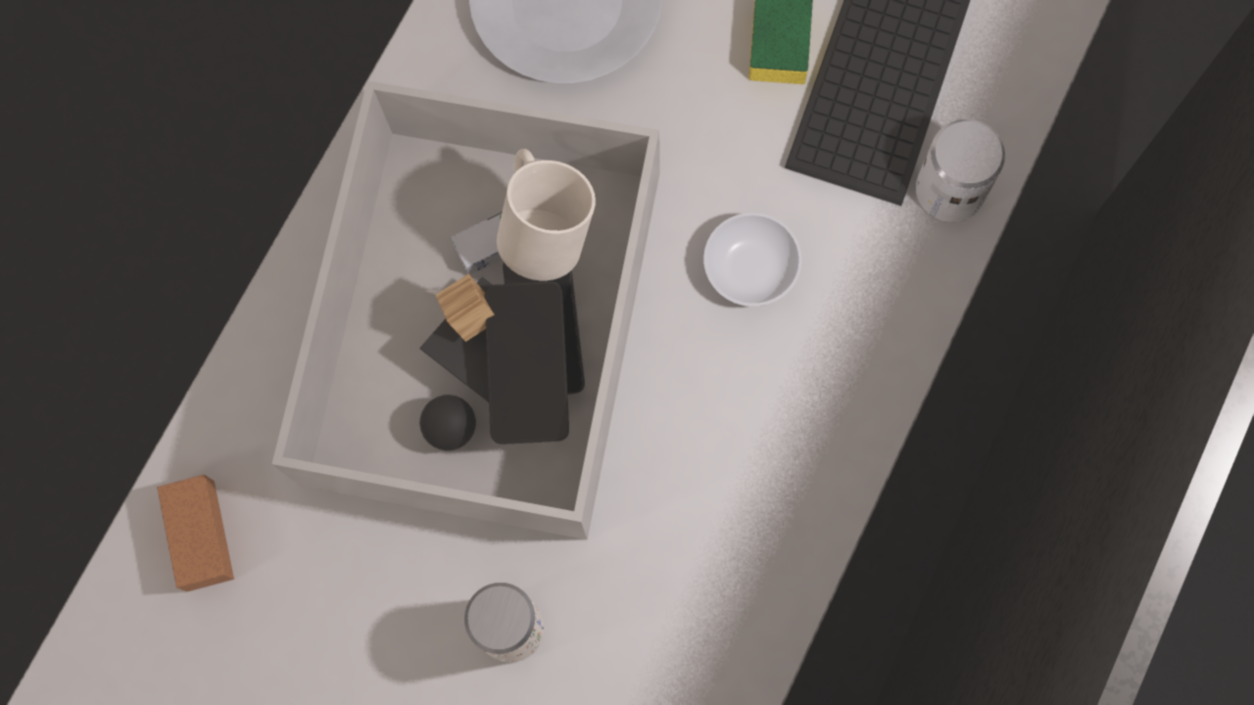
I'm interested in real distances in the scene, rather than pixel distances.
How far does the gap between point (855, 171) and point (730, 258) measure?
162mm

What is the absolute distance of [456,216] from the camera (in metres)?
1.731

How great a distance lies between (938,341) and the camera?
1.687m

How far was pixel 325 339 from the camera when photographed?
1631mm

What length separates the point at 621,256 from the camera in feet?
5.627

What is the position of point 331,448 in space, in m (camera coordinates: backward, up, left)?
(-1.671, -0.099, 0.303)

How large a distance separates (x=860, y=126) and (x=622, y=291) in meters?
0.345

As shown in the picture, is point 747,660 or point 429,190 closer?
point 747,660

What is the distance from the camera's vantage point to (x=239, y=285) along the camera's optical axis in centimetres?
259.8

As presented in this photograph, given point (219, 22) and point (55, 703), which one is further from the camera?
point (219, 22)

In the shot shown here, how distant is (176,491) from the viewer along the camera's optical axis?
1627 mm

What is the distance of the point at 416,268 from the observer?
5.633 feet

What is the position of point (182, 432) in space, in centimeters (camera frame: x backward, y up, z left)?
(-168.2, -8.2, 45.8)

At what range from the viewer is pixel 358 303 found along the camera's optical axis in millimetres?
1709

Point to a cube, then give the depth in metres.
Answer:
(464, 306), 1.596 metres

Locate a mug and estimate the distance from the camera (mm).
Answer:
(546, 208), 1673 mm

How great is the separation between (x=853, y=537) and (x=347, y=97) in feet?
4.538

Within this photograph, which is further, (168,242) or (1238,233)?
(168,242)

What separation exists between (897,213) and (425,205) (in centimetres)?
50.1
